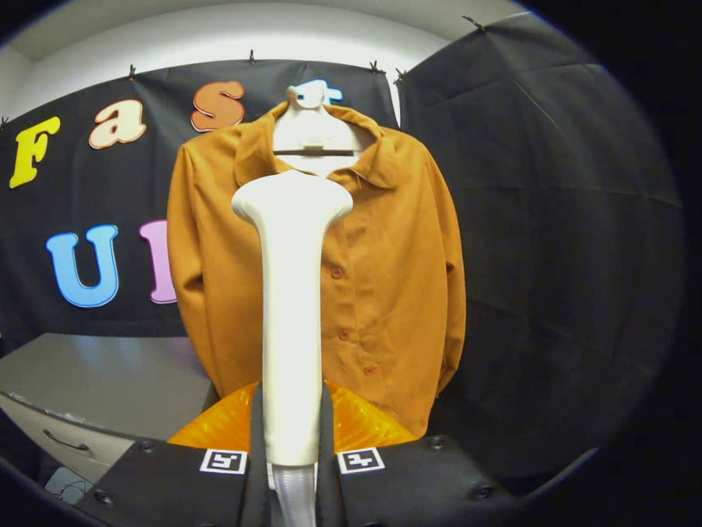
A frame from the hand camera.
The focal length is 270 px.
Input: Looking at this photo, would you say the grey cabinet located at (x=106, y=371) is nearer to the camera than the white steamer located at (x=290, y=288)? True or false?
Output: false
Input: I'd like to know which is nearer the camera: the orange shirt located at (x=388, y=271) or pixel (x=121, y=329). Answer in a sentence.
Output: In the depth comparison of the orange shirt located at (x=388, y=271) and pixel (x=121, y=329), the closer one is the orange shirt located at (x=388, y=271).
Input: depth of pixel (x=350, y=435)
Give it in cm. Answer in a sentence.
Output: Measured from the camera, pixel (x=350, y=435) is 8.3 cm away.
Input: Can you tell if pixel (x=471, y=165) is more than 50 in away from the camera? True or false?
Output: false
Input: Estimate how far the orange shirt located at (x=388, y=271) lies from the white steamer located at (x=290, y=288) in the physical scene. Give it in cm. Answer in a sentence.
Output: Measured point to point, the white steamer located at (x=290, y=288) and the orange shirt located at (x=388, y=271) are 25.6 cm apart.
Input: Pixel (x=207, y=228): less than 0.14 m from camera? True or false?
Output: false
